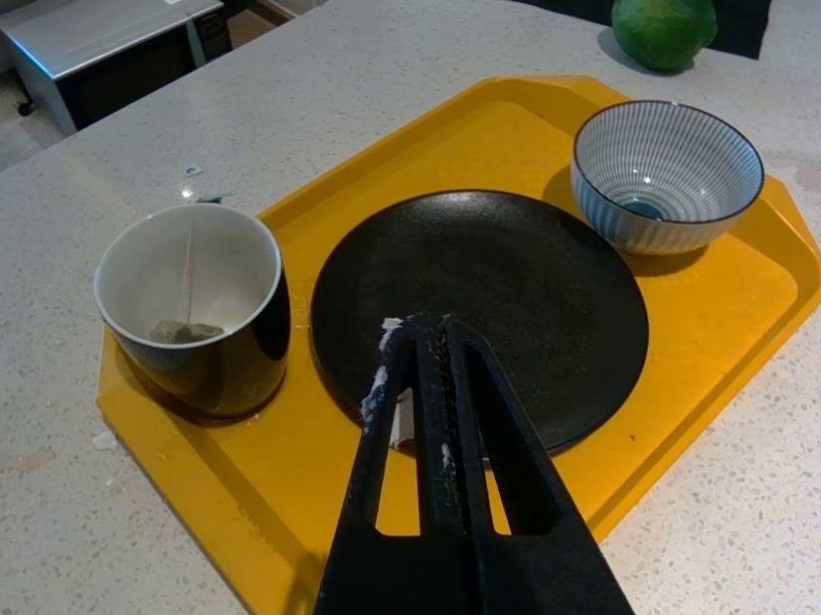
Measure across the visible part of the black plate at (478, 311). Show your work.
Real span ≈ 20.6 cm
Opposite edges: (316, 282), (648, 343)
Span in pixels = sqrt((648 - 316)^2 + (343 - 282)^2) = 338 px
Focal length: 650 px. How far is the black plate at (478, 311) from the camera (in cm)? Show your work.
Depth = focal length * real span / span in pixels = 650 * 20.6 / 338 = 39.6 cm
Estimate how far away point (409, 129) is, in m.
0.501
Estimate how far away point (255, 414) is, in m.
0.378
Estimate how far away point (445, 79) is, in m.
0.563
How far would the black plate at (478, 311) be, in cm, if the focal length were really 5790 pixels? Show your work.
Depth = focal length * real span / span in pixels = 5790 * 20.6 / 338 = 352.9 cm
